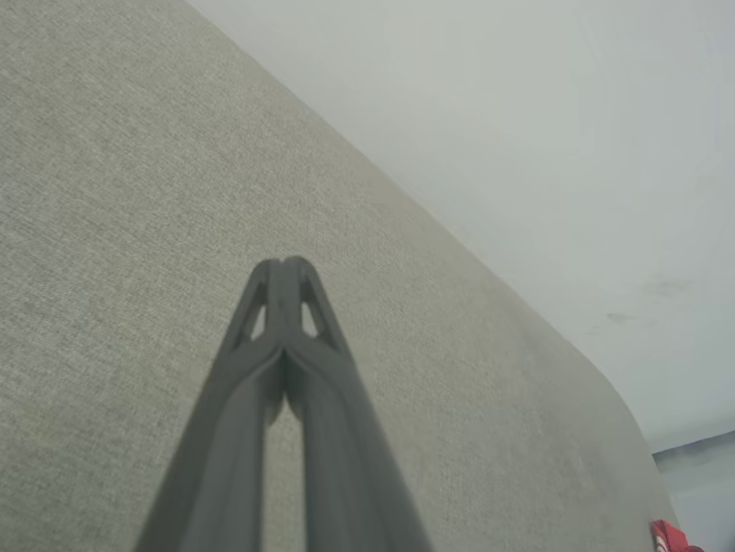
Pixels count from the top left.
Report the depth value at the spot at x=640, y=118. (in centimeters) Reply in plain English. The estimated depth of the spot at x=640, y=118 from the camera is 65.2 centimeters.
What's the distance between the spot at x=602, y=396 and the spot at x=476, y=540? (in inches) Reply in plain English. As the crow flies, the spot at x=602, y=396 to the spot at x=476, y=540 is 15.3 inches.
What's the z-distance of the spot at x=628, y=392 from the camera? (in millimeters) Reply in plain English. From the viewpoint of this photo, the spot at x=628, y=392 is 1073 millimeters away.
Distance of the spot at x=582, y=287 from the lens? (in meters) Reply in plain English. In this image, the depth of the spot at x=582, y=287 is roughly 0.863 meters.
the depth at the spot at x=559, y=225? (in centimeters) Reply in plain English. The spot at x=559, y=225 appears at a camera distance of 77.1 centimeters.
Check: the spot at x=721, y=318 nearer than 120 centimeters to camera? yes
